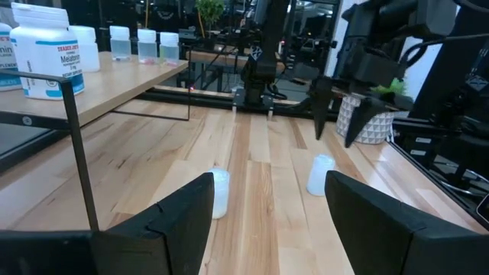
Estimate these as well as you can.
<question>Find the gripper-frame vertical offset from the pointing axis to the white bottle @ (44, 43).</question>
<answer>6.2 centimeters up</answer>
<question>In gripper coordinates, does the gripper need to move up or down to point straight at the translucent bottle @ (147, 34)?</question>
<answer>up</answer>
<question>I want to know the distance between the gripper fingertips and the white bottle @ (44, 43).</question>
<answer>25.1 centimeters</answer>
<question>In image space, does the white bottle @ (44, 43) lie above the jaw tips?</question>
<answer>yes</answer>
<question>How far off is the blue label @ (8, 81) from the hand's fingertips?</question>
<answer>29.6 centimeters</answer>
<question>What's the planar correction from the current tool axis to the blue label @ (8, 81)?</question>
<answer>25.1 centimeters left, then 2.7 centimeters up</answer>
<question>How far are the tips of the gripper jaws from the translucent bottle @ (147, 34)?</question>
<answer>42.4 centimeters</answer>
